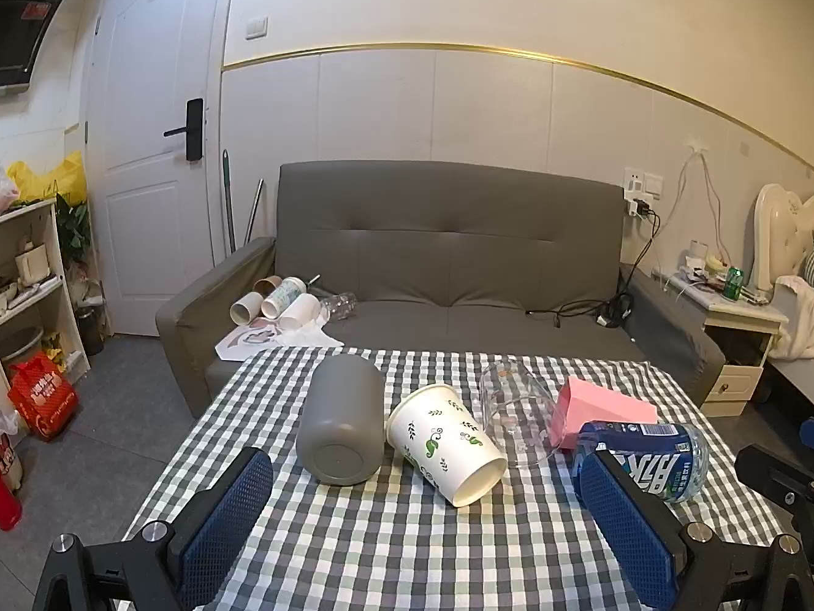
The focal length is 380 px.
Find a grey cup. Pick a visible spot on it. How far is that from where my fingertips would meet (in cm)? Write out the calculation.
Where the fingertips would meet: at (425, 443), depth ≈ 13.1 cm
Grey cup: at (341, 418), depth ≈ 26.9 cm
Ahead = object depth − fingertip depth = 26.9 − 13.1 = 13.8 cm
Right of the fingertips ≈ -6.1 cm
Down from the fingertips ≈ 1.9 cm
Straight-line distance = √(ahead² + right² + down²) = √(13.8² + (-6.1)² + 1.9²) = 15.2 cm
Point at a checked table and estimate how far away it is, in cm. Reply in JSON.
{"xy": [415, 587], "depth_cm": 21.0}
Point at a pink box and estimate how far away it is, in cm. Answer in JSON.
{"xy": [604, 411], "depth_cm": 30.6}
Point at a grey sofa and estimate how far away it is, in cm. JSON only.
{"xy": [439, 268], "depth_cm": 116.3}
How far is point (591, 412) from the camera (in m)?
0.307
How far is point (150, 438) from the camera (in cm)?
96.6
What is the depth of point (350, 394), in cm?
29.4
